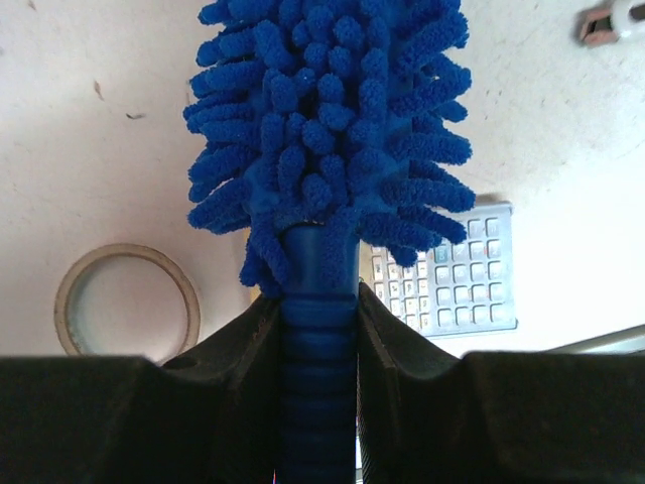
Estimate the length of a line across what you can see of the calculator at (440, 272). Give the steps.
Physical span ≈ 8.4 cm
Edges: (373, 278), (512, 266)
Span in the image = √((512 − 373)² + (278 − 266)²) = 140 px
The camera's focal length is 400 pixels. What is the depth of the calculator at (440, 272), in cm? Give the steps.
Distance from the camera = focal length × physical span ÷ span in the image = 400 × 8.4 ÷ 140 = 24.0 cm
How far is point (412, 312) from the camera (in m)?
0.244
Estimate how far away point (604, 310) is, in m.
0.254
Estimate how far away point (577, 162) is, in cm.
24.7
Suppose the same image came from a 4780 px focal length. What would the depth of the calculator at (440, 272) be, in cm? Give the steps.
Distance from the camera = focal length × physical span ÷ span in the image = 4780 × 8.4 ÷ 140 = 286.8 cm
